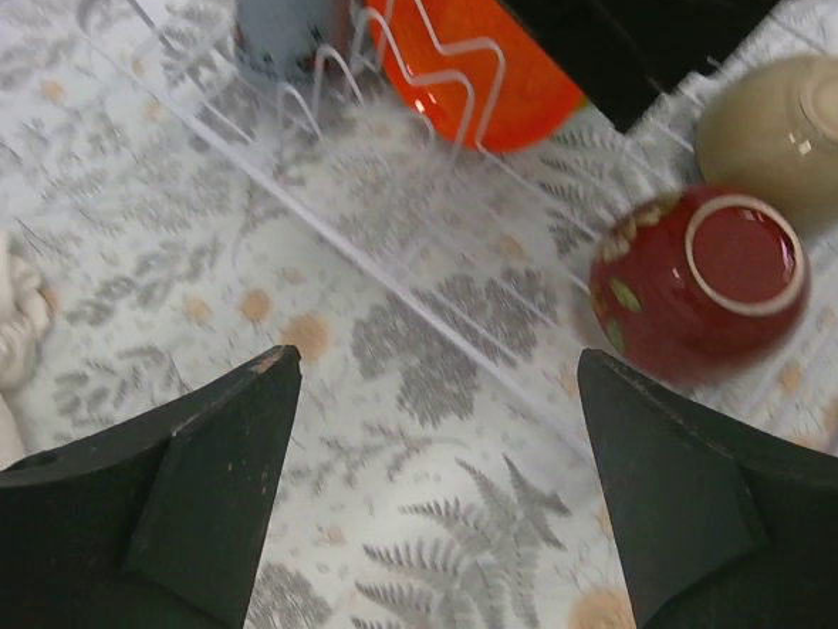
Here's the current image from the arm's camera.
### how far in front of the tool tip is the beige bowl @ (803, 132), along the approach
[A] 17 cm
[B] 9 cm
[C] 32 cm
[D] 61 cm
A

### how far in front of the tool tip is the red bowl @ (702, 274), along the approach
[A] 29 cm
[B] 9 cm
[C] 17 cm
B

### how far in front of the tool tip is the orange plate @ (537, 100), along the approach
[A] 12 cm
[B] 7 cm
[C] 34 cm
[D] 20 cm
D

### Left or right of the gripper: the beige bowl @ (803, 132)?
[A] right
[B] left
A

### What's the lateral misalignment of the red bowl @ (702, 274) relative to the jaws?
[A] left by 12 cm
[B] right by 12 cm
B

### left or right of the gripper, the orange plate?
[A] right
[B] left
A

